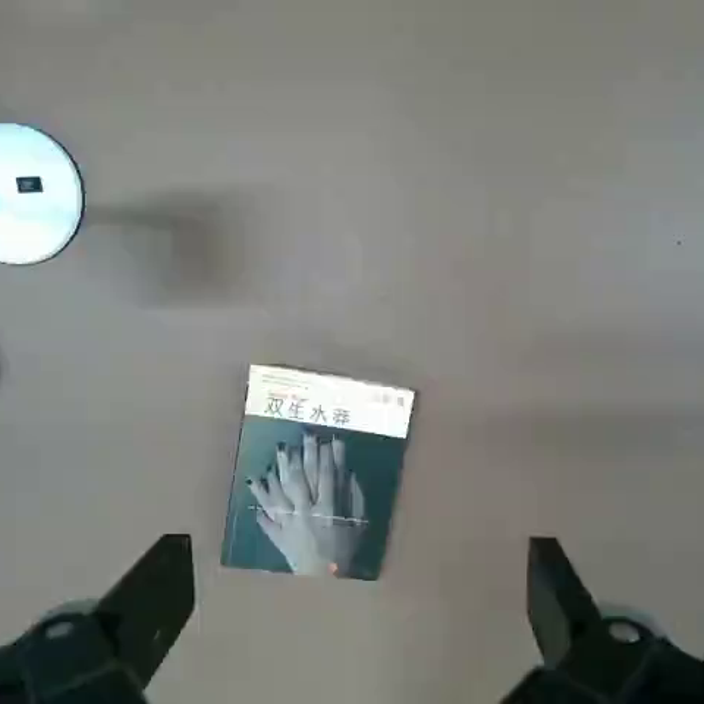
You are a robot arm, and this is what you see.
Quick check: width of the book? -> 16.6 centimeters
